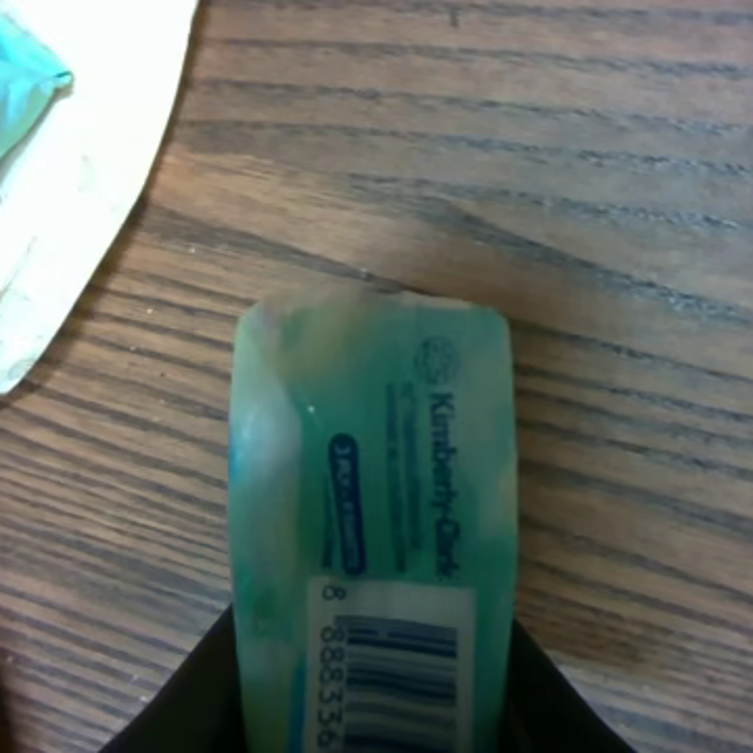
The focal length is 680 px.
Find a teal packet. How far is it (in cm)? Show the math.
Location: (375, 425)
Endpoints: (229, 523), (515, 523)
Apparent span = 515 - 229 = 286 px
Real span ≈ 2.8 cm
Depth = focal length * real span / apparent span = 680 * 2.8 / 286 = 6.7 cm
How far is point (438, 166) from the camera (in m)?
0.109
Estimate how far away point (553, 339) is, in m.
0.107
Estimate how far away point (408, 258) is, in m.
0.110
